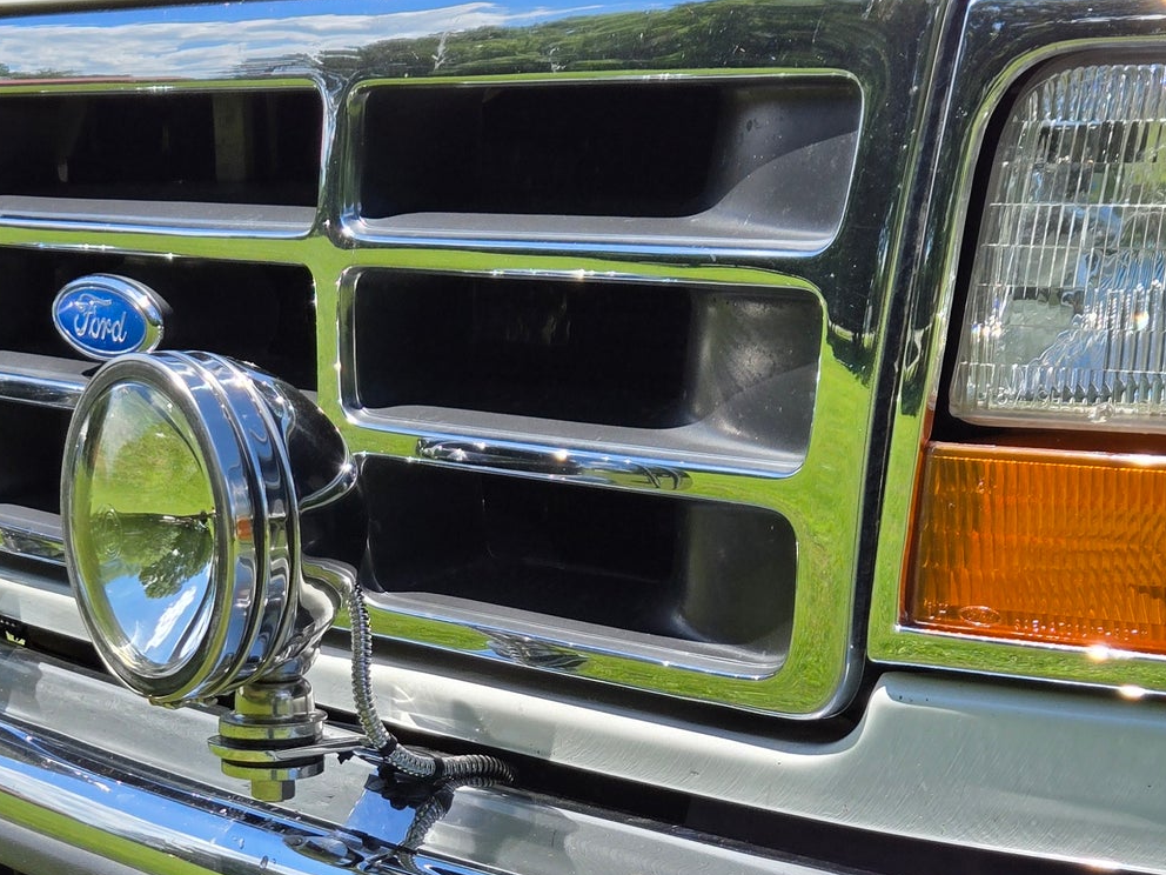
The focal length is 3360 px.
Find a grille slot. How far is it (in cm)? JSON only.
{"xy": [609, 161], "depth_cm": 178.9}
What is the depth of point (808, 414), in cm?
166.8
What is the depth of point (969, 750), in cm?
162.5
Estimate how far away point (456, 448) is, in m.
1.791
